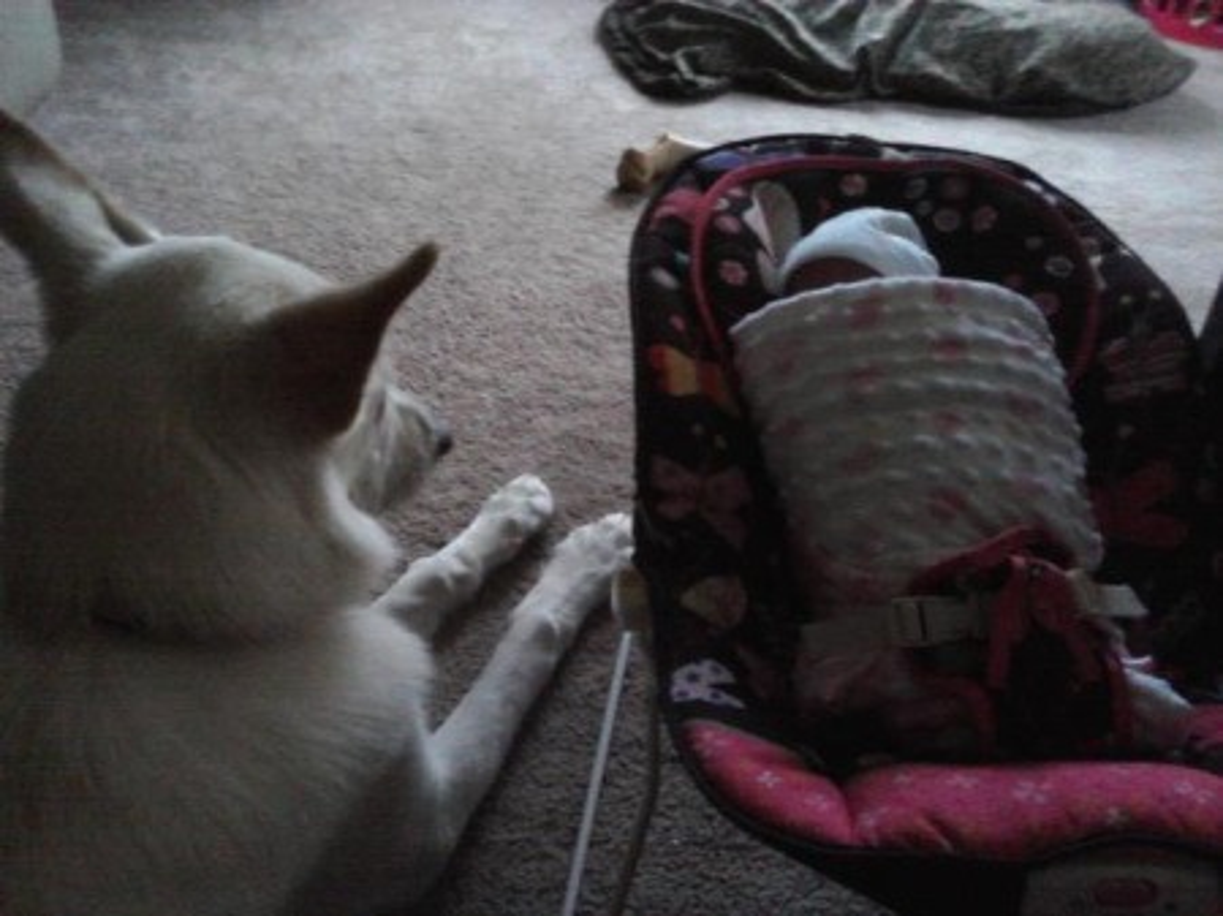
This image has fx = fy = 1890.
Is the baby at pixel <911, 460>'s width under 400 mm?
yes
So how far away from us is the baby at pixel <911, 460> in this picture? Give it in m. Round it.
1.33 m
